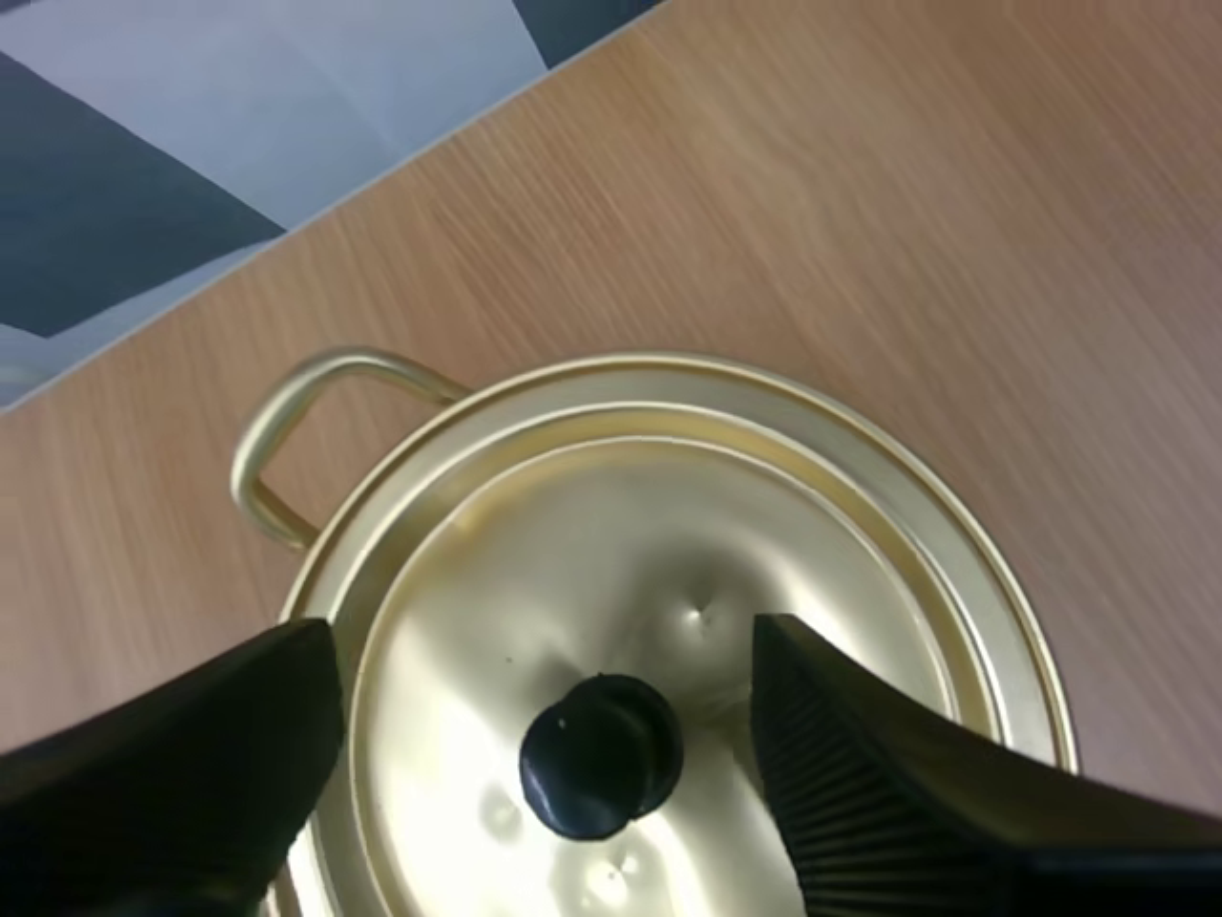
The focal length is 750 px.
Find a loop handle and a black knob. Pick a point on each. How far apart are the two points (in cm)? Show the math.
Loop handle: at (283, 404), depth: about 27.7 cm
Black knob: at (600, 755), depth: about 12.9 cm
Difference across the image: about 14.3 cm
Depth difference = 27.7 - 12.9 = 14.8 cm
Straight-line distance = sqrt(difference across the image^2 + depth difference^2) = sqrt(14.3^2 + 14.8^2) = 20.6 cm
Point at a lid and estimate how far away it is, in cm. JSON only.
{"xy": [764, 554], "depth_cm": 16.5}
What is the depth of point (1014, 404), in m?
0.215
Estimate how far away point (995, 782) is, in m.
0.064
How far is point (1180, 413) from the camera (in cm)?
20.4
